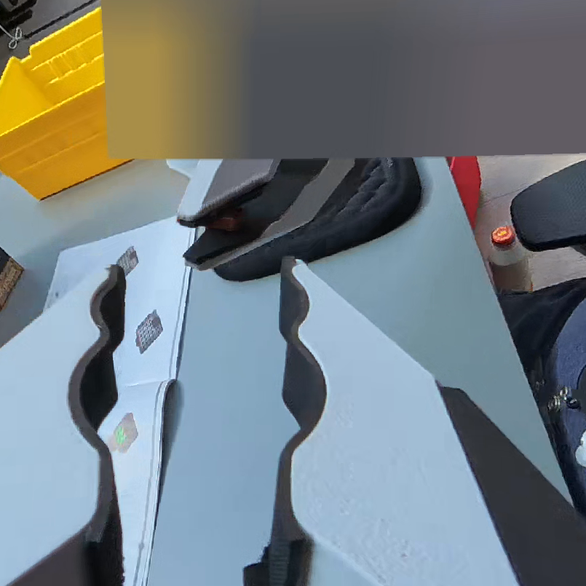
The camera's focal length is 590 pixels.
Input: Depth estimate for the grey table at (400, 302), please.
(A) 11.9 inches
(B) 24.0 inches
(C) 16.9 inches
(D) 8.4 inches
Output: C
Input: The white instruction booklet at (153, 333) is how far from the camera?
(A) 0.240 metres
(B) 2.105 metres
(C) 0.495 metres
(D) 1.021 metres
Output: C
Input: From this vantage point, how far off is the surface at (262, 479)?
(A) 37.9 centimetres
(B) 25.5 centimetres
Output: A
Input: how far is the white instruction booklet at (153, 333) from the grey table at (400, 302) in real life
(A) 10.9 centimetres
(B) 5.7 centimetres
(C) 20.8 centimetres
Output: C
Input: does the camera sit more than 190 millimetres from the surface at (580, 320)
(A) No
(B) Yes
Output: B
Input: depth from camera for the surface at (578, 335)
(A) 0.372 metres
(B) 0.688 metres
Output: A
